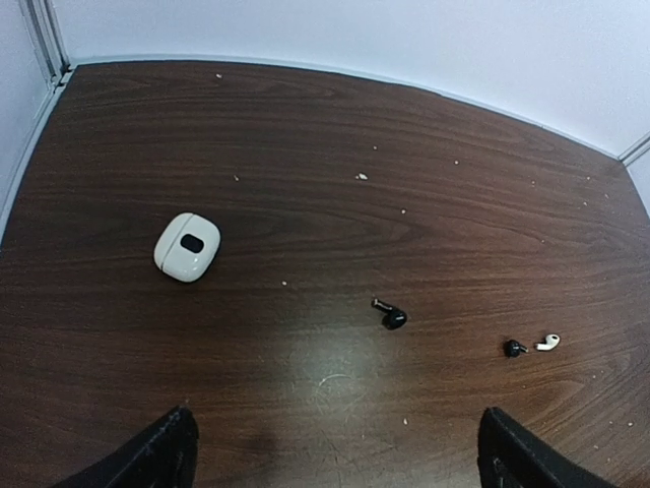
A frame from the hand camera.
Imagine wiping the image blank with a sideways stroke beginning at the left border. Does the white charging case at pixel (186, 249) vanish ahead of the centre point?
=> yes
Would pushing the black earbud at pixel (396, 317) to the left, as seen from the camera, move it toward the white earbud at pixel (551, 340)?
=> no
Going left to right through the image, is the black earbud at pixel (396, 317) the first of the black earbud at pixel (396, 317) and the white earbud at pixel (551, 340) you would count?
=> yes
